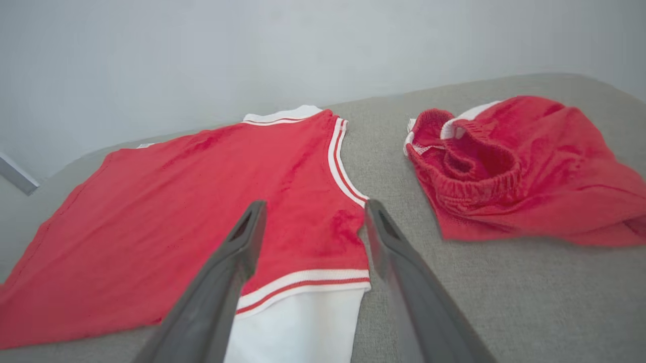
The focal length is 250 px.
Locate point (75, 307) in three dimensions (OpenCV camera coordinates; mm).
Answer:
(-230, 120, 219)

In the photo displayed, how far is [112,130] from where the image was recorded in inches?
27.67

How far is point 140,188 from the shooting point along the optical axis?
0.323 meters

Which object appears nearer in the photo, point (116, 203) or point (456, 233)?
point (456, 233)

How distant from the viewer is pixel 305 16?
480 mm

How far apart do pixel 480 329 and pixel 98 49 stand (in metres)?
0.839

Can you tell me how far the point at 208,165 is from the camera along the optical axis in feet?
1.064

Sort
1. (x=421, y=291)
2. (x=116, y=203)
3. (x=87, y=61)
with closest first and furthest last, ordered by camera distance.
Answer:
(x=421, y=291), (x=116, y=203), (x=87, y=61)

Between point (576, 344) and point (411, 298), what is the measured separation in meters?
0.149

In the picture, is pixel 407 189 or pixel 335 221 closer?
pixel 335 221

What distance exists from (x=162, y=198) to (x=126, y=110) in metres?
0.536

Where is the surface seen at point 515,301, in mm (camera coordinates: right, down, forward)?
(123, 77, 152)

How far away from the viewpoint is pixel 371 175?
0.250m

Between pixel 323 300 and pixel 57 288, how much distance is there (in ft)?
0.932

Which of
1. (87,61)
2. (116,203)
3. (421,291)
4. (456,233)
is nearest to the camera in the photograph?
(421,291)

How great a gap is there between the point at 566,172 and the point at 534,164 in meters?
0.023

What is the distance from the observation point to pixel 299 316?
0.542ft

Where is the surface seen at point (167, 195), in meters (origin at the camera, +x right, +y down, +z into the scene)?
(-0.187, 0.019, 0.298)

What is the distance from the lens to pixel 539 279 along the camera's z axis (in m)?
0.157

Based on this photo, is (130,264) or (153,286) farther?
(130,264)

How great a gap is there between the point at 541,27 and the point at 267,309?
65.5 centimetres

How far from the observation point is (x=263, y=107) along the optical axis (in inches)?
24.22

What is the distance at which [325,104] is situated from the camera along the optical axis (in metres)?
0.594
